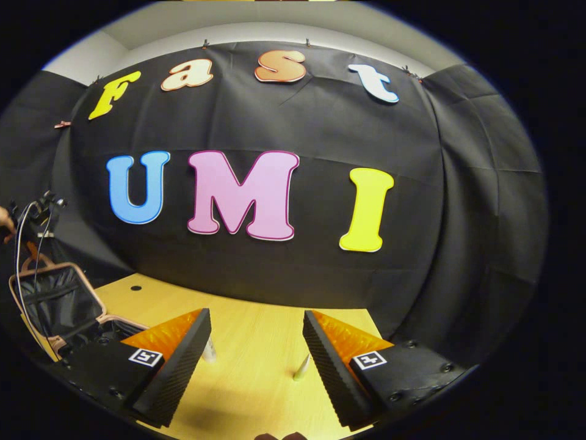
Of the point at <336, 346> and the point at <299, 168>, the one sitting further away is the point at <299, 168>.
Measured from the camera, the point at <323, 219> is 0.60 m away.
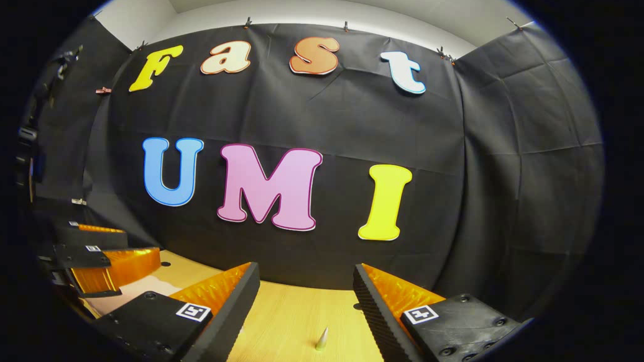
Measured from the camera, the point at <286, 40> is 0.66 m away.
